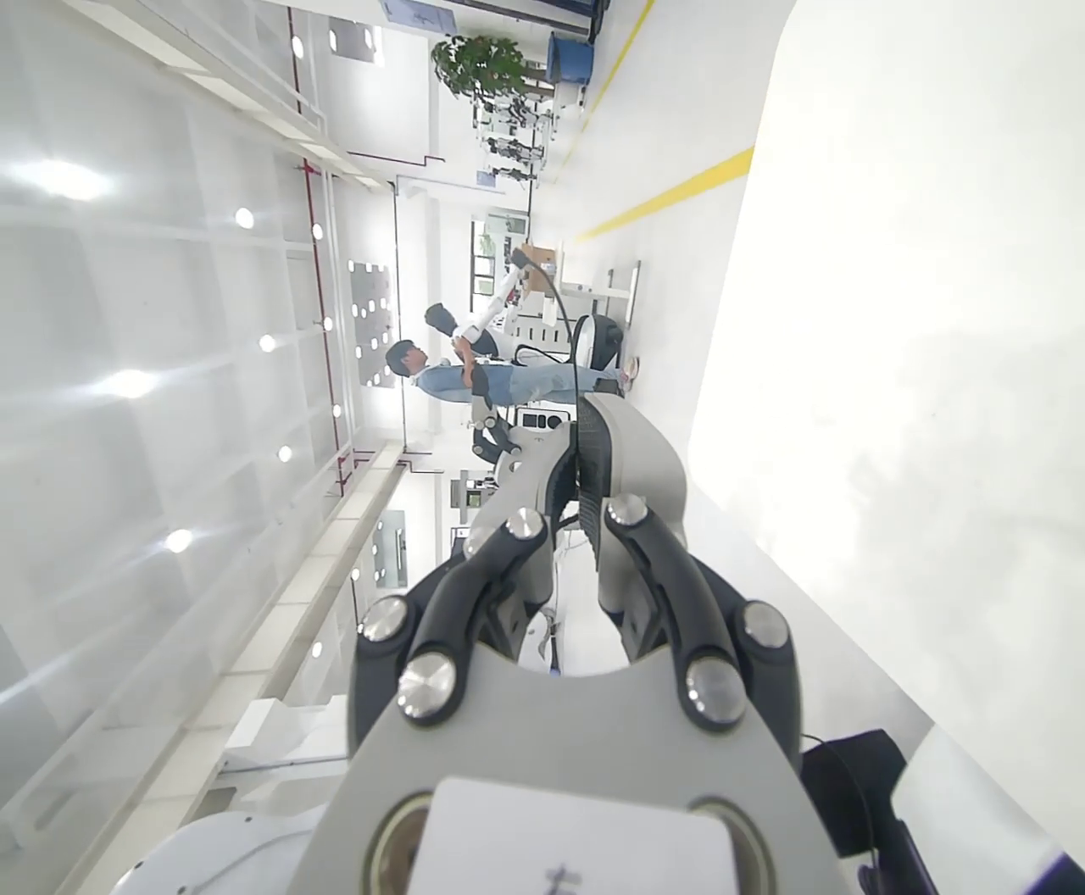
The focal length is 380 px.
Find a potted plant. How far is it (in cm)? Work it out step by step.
Location: (472, 66)
Endpoints: (434, 66), (530, 69)
Span in pixels = sqrt((530 - 434)^2 + (69 - 66)^2) = 96 px
Real span ≈ 110.3 cm
Distance = focal length * real span / span in pixels = 380 * 110.3 / 96 = 436.6 cm
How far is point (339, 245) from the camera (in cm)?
649.8
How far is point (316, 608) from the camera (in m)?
5.179
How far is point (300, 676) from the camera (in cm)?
494.3
